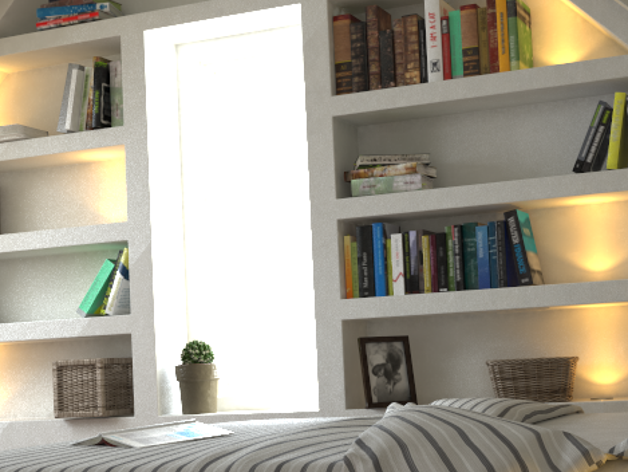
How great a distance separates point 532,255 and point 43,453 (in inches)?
72.9

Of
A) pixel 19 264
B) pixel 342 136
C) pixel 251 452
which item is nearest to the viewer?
pixel 251 452

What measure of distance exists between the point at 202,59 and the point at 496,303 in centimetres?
151

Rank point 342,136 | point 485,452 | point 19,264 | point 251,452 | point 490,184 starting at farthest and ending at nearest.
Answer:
1. point 19,264
2. point 342,136
3. point 490,184
4. point 251,452
5. point 485,452

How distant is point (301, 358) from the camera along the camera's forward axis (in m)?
4.19

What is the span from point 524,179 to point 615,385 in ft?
2.33

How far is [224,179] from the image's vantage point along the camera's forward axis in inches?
170

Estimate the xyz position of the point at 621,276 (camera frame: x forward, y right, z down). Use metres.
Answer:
(3.56, 0.95, 0.13)

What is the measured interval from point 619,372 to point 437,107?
1.00 metres

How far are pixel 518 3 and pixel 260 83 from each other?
1105mm

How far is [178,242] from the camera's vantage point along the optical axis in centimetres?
422

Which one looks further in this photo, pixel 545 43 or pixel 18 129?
pixel 18 129

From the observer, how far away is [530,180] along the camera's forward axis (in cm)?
351

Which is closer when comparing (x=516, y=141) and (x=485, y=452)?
(x=485, y=452)

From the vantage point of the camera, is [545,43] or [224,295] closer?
[545,43]

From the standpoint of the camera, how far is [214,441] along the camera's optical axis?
215cm

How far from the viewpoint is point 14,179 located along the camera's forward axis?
460 centimetres

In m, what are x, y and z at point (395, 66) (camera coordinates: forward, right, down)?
(3.78, 0.26, -0.54)

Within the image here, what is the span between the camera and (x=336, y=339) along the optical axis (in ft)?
12.3

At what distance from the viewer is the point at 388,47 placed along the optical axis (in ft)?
12.4

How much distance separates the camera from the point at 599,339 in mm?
3576

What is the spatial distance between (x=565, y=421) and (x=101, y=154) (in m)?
2.31

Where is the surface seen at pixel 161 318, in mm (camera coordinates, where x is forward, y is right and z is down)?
(4078, -521, 285)
